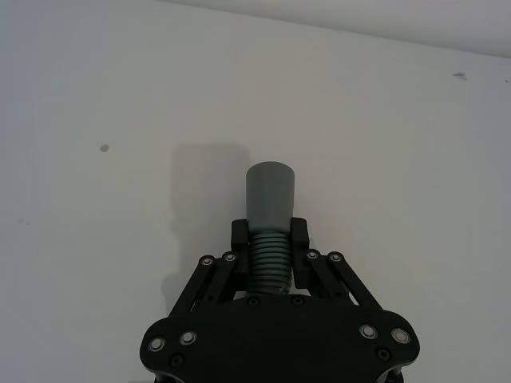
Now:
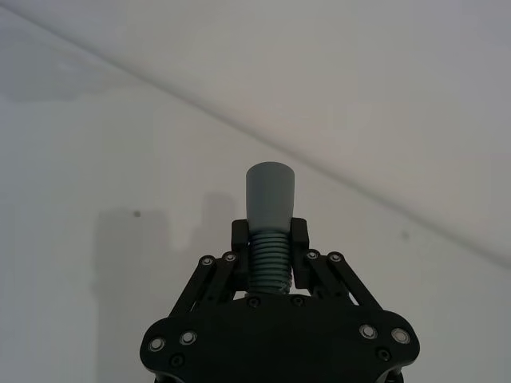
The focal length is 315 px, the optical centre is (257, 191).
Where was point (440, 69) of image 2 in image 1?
out of view
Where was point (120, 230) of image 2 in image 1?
[90, 171]
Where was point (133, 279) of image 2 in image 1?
[119, 220]
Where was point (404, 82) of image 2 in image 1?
out of view
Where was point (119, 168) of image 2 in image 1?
[71, 103]
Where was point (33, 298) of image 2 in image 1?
[18, 268]
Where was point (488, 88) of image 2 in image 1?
out of view
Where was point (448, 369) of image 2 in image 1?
out of view
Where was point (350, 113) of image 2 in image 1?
out of view
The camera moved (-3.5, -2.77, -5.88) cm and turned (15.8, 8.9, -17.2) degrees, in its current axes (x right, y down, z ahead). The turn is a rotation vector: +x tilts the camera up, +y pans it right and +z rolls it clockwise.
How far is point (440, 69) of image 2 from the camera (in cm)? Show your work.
In image 1: out of view, so can't triangulate
Depth ≈ 27.2 cm
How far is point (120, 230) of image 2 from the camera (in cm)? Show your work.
In image 1: (90, 171)
Lens distortion: small
Without the rotation = (90, 171) rotated by (-15.8, -8.9, 17.2) degrees = (24, 198)
Parallax in x = 24 − 120 = -96 px
Pixels from centre = 24 − 257 = -233 px
Depth = (focal length × move right − pixels from centre × move ahead) / parallax = (315 × (-3.5) − (-233) × (-5.88)) / (-96) = (-1102.5 − 1370.04) / (-96) = -2472.54 / (-96) = 25.8 cm
